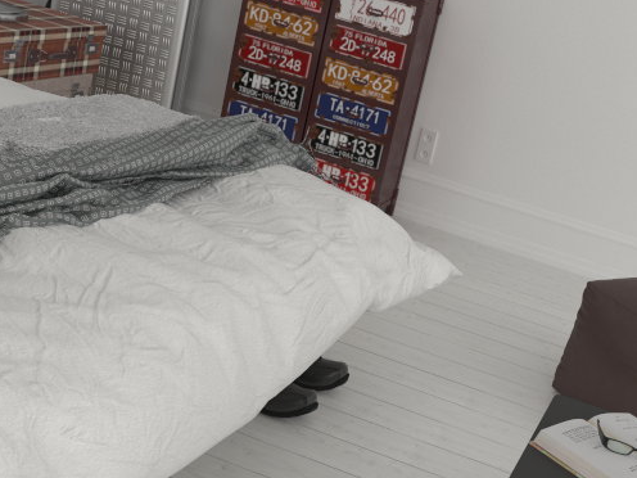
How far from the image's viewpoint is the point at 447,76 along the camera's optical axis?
4672 mm

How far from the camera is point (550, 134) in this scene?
4.56 metres

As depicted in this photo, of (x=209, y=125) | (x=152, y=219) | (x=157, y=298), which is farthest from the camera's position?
(x=209, y=125)

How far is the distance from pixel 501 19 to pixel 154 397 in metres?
3.04

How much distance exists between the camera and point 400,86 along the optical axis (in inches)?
176

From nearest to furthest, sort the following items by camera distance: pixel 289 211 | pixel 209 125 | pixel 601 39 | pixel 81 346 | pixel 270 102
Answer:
1. pixel 81 346
2. pixel 289 211
3. pixel 209 125
4. pixel 601 39
5. pixel 270 102

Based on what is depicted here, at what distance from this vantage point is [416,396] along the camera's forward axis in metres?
3.16

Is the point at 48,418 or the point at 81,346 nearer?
the point at 48,418

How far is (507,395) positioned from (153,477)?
1.63m

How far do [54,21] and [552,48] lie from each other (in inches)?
75.2

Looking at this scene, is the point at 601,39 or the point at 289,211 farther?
the point at 601,39

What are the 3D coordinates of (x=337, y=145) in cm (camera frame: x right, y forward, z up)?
(8, 462, 38)

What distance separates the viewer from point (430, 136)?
187 inches

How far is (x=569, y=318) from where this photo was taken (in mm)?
4062

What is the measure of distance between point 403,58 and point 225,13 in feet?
3.15

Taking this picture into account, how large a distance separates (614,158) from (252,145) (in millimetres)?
1975

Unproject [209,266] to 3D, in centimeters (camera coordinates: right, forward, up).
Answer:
(-21, 230, -6)

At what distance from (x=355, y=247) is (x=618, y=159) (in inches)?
81.4

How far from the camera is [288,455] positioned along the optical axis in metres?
2.71

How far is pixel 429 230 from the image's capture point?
15.6 ft

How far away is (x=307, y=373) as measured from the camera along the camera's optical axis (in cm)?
304

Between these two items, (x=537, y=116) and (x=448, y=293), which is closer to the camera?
(x=448, y=293)

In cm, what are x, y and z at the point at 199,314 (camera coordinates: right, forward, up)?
(-22, 214, -14)
